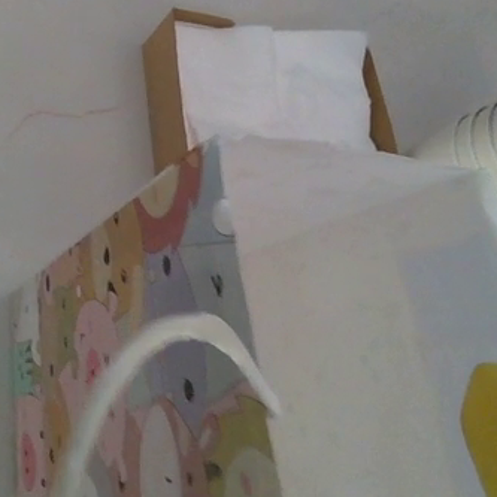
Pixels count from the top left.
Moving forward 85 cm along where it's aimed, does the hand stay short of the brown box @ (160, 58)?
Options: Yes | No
No
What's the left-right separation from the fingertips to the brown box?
0.9 cm left
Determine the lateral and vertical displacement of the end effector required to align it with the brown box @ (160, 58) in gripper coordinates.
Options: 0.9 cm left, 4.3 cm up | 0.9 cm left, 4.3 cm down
0.9 cm left, 4.3 cm down
